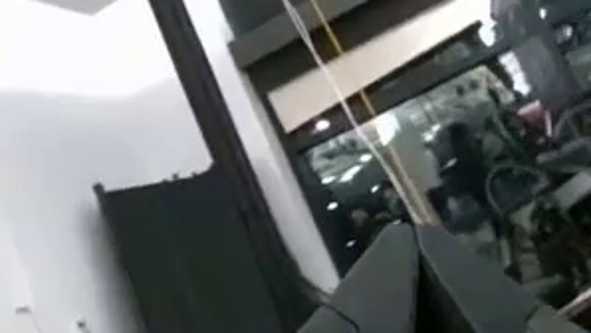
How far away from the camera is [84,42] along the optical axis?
12.887ft

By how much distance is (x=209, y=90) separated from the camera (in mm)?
835

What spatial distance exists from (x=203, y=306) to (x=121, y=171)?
0.933m

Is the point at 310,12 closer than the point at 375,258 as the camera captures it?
No

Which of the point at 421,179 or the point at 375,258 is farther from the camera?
the point at 421,179

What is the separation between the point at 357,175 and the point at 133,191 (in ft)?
4.192

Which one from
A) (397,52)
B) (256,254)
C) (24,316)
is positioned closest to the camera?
(256,254)

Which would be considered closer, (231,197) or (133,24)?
(231,197)

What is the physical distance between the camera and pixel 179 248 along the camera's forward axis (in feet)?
11.626

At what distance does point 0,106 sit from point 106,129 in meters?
0.597

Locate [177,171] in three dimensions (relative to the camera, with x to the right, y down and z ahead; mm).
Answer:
(-708, 26, 4041)

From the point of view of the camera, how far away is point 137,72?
414.1 centimetres

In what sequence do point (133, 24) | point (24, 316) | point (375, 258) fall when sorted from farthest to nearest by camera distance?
1. point (133, 24)
2. point (24, 316)
3. point (375, 258)

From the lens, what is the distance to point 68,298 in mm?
3272

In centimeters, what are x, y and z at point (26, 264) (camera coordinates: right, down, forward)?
(-125.3, 45.8, 318.2)

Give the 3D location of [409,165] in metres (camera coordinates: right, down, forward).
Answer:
(0.673, -0.008, 3.736)

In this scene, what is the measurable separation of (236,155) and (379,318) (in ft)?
2.496

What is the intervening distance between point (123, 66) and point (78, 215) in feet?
3.437

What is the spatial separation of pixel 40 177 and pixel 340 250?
1.727m

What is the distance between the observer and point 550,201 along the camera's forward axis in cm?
58.9

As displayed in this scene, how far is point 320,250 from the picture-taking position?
3.992 metres

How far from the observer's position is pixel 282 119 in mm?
3978

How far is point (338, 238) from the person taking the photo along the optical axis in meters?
3.972
